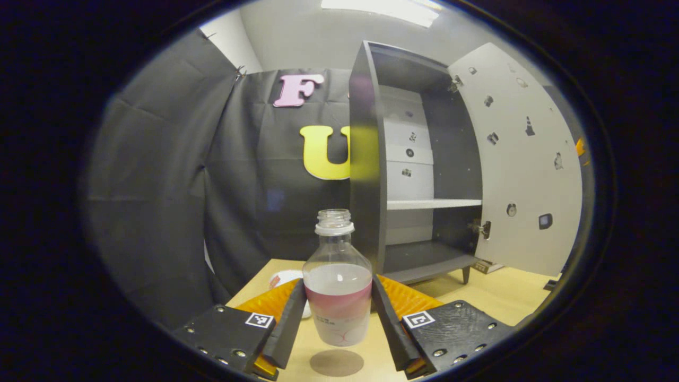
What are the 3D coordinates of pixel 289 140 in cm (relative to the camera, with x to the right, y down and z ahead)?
(-25.1, -31.3, 80.6)

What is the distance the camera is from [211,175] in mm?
711

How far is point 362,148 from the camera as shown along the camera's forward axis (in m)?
0.48

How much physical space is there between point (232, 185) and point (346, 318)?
0.84 m

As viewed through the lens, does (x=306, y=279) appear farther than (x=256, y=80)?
No

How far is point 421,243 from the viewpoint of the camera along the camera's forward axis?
0.63 m

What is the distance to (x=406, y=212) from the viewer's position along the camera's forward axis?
0.66 metres

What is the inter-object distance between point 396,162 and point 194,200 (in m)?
0.96

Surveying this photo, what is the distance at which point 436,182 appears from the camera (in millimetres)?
678

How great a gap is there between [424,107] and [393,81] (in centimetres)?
22.6

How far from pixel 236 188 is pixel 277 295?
79.4 centimetres

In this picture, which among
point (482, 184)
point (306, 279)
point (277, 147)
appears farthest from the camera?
point (277, 147)

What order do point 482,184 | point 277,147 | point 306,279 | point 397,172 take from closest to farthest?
point 306,279 < point 482,184 < point 397,172 < point 277,147

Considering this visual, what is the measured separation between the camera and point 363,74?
41.2 centimetres

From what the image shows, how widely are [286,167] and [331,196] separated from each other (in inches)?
10.69

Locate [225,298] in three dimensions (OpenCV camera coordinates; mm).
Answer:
(-665, 696, 643)

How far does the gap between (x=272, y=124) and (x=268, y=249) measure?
2.454 ft

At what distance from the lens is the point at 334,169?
80.9 cm

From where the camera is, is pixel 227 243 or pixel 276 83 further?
pixel 276 83

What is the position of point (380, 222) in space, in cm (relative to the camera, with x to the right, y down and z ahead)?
(8.3, 6.4, 33.1)

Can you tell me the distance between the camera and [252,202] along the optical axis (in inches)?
29.75

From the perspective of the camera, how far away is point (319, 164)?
80.6cm

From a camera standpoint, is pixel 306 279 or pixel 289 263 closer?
pixel 306 279
